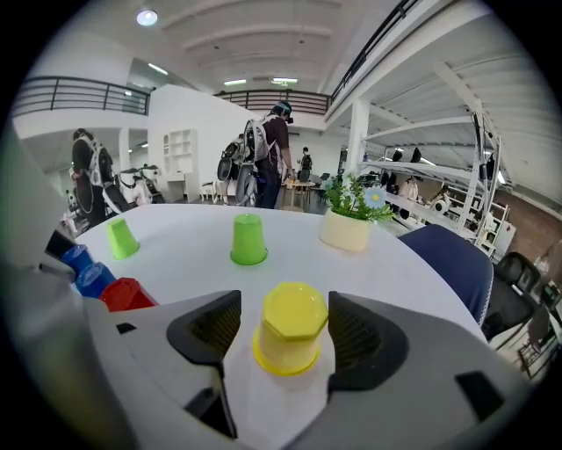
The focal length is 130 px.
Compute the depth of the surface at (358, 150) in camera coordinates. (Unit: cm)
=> 207.6
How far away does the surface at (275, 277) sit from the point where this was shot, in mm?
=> 209
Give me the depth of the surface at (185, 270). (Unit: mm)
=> 195
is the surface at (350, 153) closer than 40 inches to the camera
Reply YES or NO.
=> NO
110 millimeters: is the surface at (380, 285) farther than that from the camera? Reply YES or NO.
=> YES
